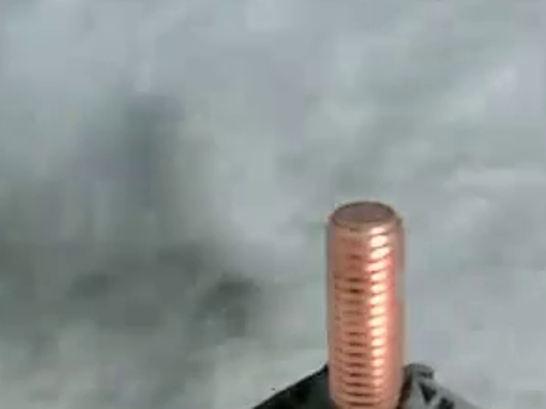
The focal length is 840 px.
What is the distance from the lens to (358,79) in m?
0.141

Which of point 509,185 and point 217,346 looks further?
point 217,346

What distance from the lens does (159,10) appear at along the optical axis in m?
0.141

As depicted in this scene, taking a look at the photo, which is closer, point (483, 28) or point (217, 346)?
point (483, 28)

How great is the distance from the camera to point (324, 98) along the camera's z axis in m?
0.143

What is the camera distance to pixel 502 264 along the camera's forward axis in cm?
15.2

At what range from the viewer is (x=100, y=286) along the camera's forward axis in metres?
0.164

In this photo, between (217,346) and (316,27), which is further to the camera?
(217,346)

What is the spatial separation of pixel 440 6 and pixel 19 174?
7.8 centimetres

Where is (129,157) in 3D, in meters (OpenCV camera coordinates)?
(-0.024, -0.008, 0.152)

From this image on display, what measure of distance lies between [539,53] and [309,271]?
2.23 inches

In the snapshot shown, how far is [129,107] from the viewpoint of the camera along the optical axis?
0.148m

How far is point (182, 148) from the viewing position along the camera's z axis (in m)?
0.150

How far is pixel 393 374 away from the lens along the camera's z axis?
0.378 ft

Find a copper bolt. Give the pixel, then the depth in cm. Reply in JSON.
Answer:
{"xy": [361, 292], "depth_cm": 11.0}

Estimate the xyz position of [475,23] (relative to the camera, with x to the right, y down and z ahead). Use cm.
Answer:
(3.2, -2.9, 13.5)

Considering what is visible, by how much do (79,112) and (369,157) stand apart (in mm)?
49

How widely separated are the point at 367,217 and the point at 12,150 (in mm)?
73
